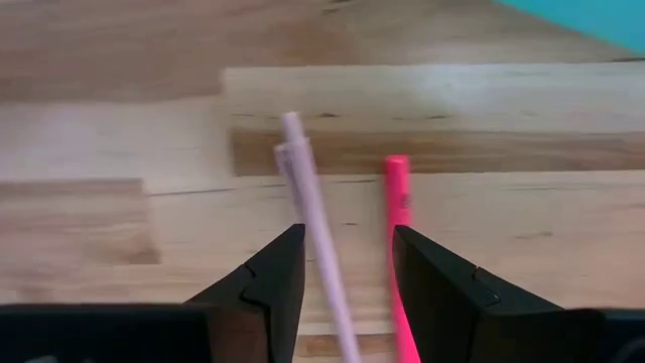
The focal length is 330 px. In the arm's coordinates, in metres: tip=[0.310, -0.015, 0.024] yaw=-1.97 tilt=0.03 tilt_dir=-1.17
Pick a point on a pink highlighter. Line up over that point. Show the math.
Pink highlighter: at (397, 165)
Where the gripper would land: (345, 198)
Error right in the image ≈ 0.021 m
Error up in the image ≈ 0.017 m
Image right, in the arm's axes = (cos(yaw), sin(yaw)) = (cos(-1.97), sin(-1.97)) = (-0.389, -0.921)
Image up, in the arm's axes = (-sin(yaw), cos(yaw)) = (0.921, -0.389)
Move = error right * image right + error up * image up = 0.021 * (-0.389, -0.921) + 0.017 * (0.921, -0.389) = (0.007, -0.026) m
New position = tip + move = (0.310, -0.015) + (0.007, -0.026) = (0.317, -0.041) m
Distance to move = sqrt(0.007^2 + (-0.026)^2) = 0.027 m
Already lined up (within 0.02 m)? 0.027 >= 0.02, so no
